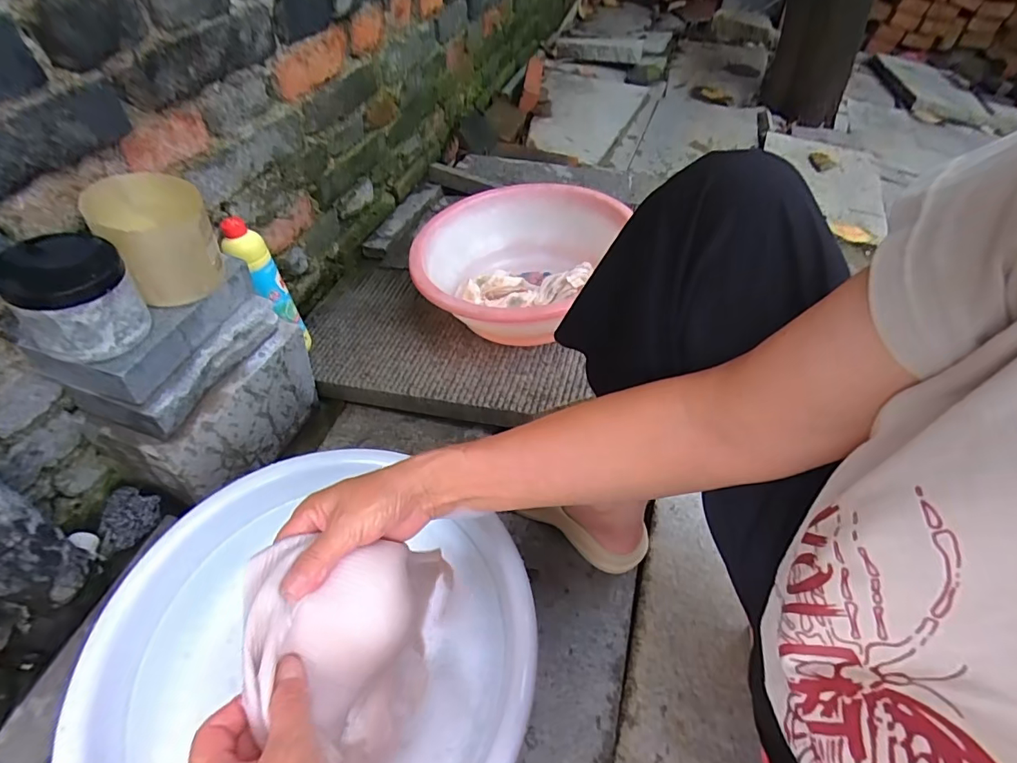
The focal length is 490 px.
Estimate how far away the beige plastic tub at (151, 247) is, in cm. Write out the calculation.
Edges: (112, 175), (205, 297)
Actual size ≈ 16.1 cm
Size in pixels = sqrt((205 - 112)^2 + (297 - 175)^2) = 153 px
Depth = focal length * actual size / size in pixels = 490 * 16.1 / 153 = 51.6 cm
